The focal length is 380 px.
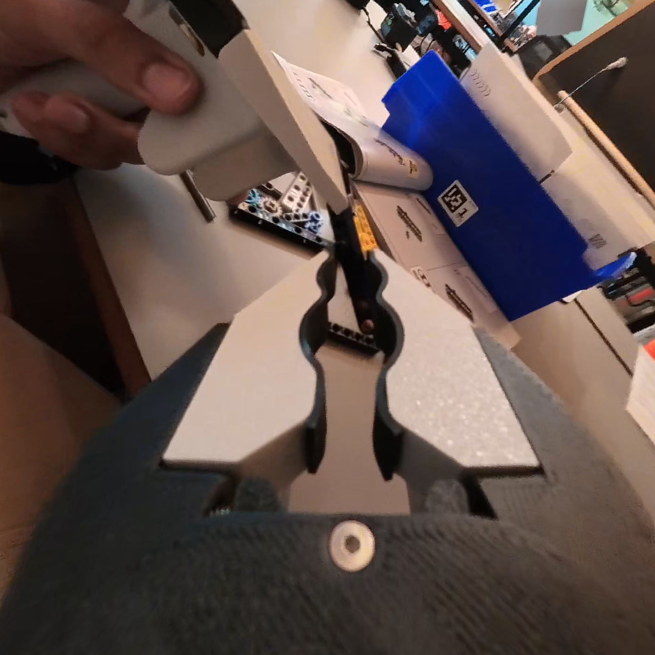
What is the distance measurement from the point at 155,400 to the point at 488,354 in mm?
71

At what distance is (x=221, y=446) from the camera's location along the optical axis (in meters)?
0.071

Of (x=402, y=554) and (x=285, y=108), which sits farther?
(x=285, y=108)

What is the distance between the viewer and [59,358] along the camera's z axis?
0.178 metres

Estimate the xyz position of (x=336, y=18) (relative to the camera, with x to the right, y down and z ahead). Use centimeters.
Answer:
(1.7, -50.4, 55.8)

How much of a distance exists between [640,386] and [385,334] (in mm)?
601

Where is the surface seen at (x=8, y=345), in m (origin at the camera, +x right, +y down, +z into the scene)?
(-0.128, 0.005, 0.165)

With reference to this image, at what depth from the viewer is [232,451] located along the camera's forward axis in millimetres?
70

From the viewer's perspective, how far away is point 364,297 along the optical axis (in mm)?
136

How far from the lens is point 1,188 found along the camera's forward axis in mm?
189

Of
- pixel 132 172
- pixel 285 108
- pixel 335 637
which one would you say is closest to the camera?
pixel 335 637

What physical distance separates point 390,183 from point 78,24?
0.268 meters

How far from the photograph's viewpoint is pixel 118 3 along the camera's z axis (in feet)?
0.456

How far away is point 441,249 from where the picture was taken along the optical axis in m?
0.361

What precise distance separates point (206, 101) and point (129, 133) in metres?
0.048

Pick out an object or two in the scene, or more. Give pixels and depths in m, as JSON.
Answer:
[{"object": "thin black beam", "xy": [359, 287], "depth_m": 0.137}]

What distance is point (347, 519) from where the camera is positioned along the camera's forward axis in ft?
0.186
